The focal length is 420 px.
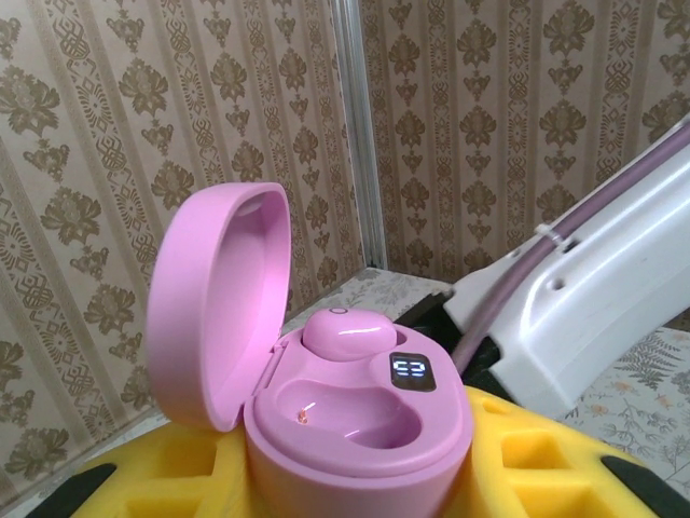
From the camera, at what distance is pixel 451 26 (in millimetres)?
711

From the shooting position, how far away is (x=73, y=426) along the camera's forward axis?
0.562 metres

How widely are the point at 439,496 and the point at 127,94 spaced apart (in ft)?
2.077

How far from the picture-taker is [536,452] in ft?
0.224

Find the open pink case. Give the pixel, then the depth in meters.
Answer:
(361, 416), 0.075 meters

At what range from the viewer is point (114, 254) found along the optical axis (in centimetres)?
57.0

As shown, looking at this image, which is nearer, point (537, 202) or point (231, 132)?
point (231, 132)

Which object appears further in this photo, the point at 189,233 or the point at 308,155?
the point at 308,155

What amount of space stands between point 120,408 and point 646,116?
2.840ft

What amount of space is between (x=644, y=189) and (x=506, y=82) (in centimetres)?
59.9

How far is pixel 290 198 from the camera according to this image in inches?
31.58

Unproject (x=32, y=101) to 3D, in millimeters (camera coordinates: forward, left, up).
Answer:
(478, 363, 181)

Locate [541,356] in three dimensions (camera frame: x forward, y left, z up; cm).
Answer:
(16.9, -7.8, -3.9)

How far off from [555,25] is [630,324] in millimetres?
609

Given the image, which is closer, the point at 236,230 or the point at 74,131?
the point at 236,230

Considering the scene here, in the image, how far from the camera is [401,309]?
0.775 meters

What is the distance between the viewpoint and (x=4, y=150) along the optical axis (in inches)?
18.29

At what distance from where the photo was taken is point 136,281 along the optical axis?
1.966 feet
